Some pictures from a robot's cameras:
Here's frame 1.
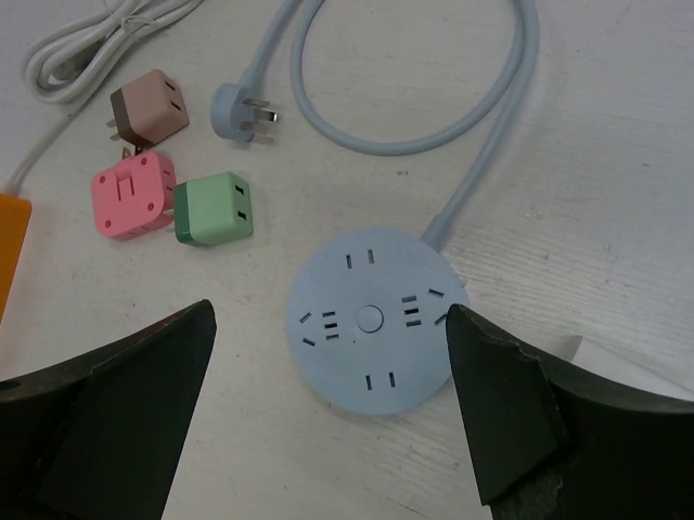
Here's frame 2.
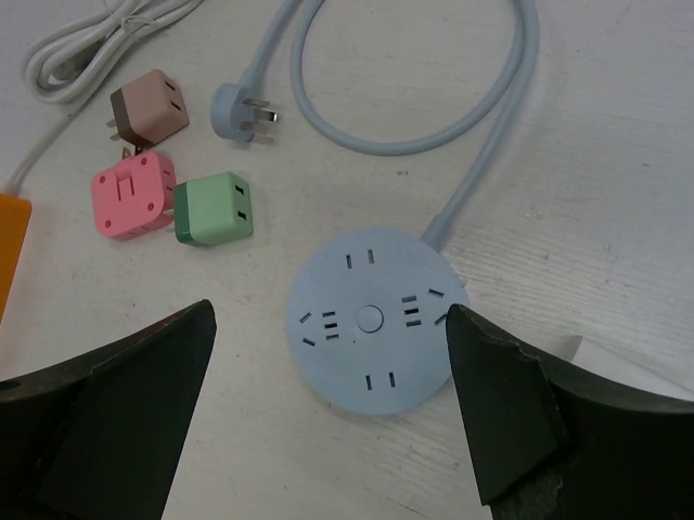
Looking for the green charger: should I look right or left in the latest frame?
left
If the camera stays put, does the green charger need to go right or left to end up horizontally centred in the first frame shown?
right
